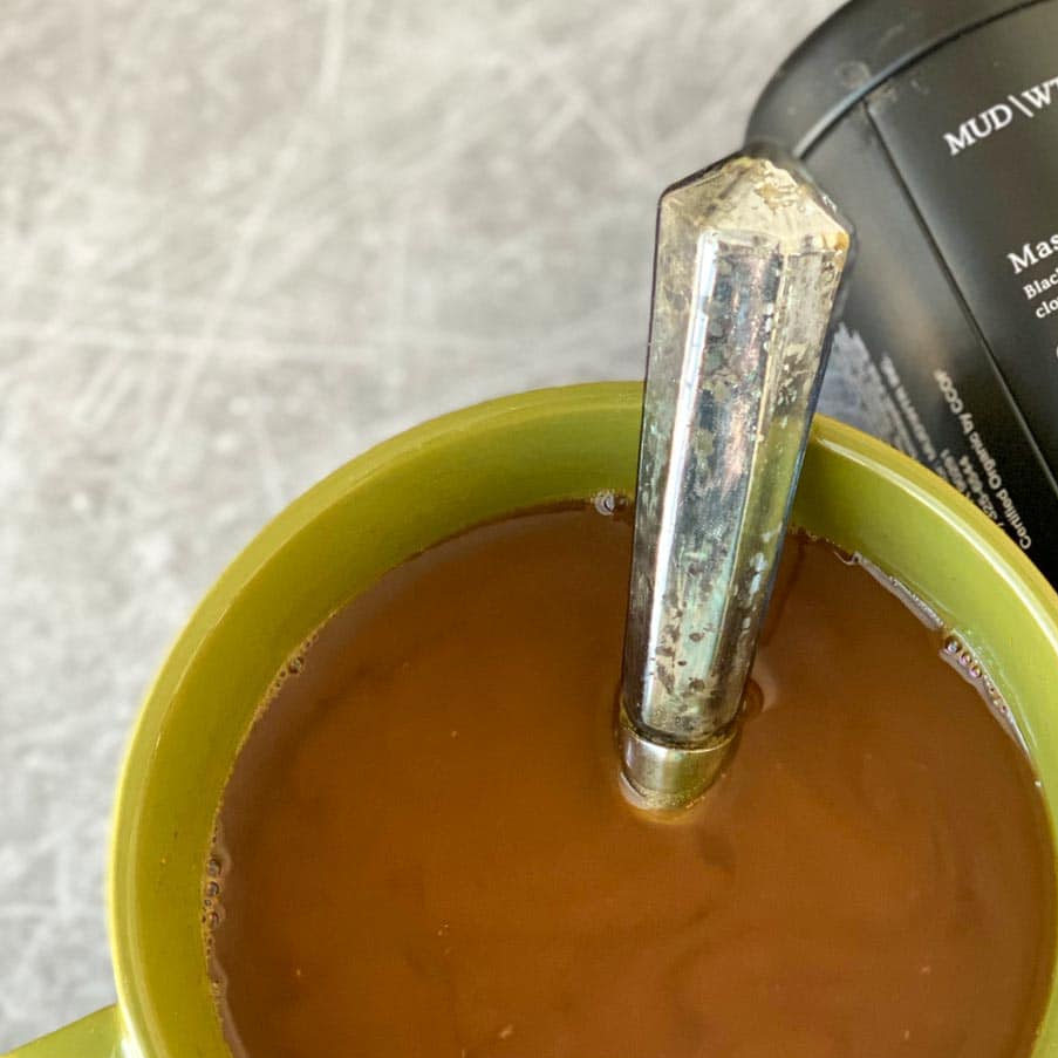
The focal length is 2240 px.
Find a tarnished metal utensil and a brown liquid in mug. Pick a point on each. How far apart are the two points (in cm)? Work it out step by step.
Tarnished metal utensil: at (719, 452), depth ≈ 19.2 cm
Brown liquid in mug: at (619, 935), depth ≈ 22.6 cm
Offset across the image ≈ 4.6 cm
Depth offset = 22.6 - 19.2 = 3.4 cm
Straight-line distance = sqrt(offset across the image^2 + depth offset^2) = sqrt(4.6^2 + 3.4^2) = 5.7 cm
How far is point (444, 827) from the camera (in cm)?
22.7
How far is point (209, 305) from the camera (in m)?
0.271
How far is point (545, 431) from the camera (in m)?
0.221
